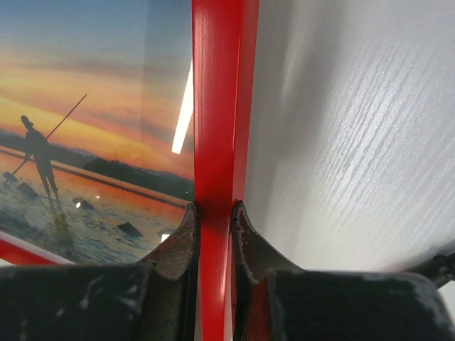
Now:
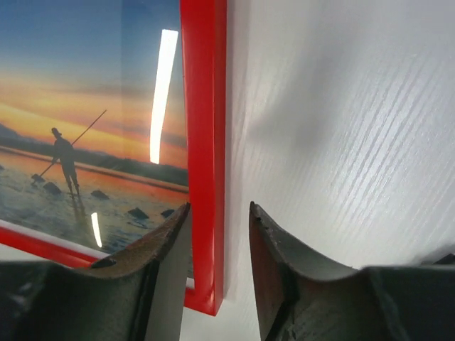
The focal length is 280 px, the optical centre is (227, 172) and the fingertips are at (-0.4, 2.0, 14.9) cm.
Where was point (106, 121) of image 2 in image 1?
[89, 109]
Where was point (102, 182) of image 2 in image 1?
[86, 187]
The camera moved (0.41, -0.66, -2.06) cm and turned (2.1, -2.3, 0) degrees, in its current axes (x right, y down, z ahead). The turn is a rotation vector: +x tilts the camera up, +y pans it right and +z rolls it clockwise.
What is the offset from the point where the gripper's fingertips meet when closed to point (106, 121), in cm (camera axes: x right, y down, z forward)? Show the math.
In image 1: (89, 109)
Lens distortion: small
Corrected for the turn = (89, 109) rotated by (-2.1, 2.3, 0) degrees = (104, 121)
Parallax in x = 104 − 106 = -2 px, too small to triangulate
Depth by eye ≈ 21.6 cm
Right of the camera = (x − centre x) × depth / focal length = (106 − 227) × 21.6 / 280 = -9.3 cm
Down from the camera = (y − centre y) × depth / focal length = (121 − 172) × 21.6 / 280 = -3.9 cm
From the fingertips = (right, down, depth) − fingertips = (-9.3, -3.9, 21.6) − (-0.4, 2.0, 14.9) = (-8.9, -5.9, 6.7) cm
Would the fingertips close on that exact spot? no
